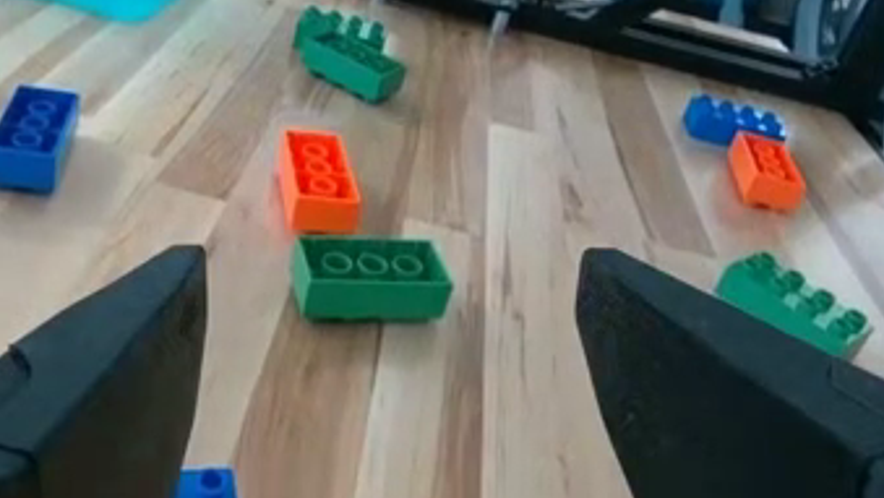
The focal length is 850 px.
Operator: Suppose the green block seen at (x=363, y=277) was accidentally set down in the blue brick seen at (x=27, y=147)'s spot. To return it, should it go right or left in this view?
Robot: Right
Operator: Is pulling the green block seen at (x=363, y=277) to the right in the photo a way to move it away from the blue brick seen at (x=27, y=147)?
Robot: Yes
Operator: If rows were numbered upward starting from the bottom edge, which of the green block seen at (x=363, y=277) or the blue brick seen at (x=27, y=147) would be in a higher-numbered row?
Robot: The blue brick
